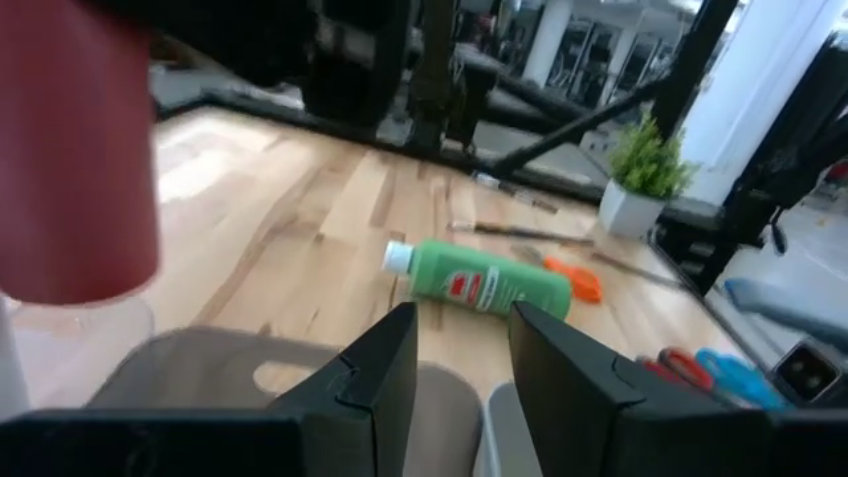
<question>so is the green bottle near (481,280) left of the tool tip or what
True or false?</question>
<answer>false</answer>
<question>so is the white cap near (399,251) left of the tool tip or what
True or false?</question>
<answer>true</answer>
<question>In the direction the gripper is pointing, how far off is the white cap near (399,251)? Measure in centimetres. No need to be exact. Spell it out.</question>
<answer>twenty-five centimetres</answer>
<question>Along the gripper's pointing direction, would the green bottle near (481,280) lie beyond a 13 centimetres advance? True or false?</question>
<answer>true</answer>
